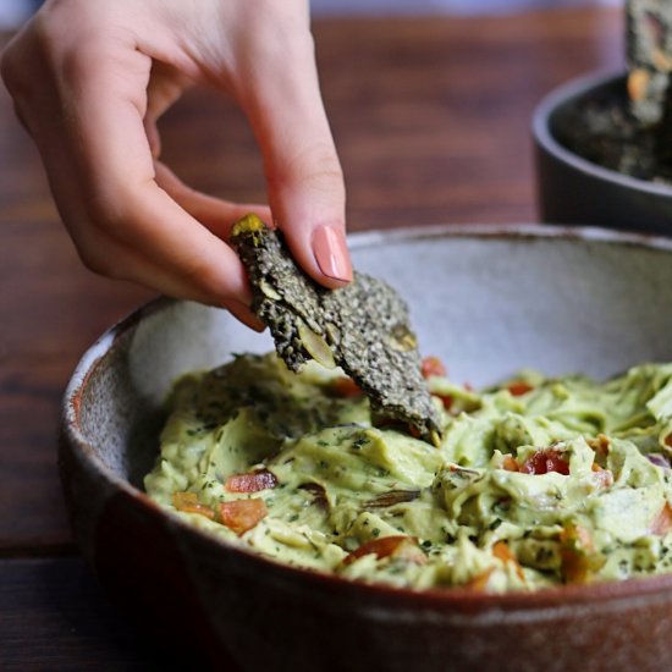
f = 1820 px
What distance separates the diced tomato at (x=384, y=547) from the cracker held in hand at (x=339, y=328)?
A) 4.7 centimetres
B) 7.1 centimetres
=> B
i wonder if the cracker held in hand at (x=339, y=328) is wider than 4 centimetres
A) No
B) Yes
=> A
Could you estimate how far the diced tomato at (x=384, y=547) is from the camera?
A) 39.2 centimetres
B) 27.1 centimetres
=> A
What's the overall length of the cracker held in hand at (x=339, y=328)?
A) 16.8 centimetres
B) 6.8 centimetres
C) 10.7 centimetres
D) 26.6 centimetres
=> B
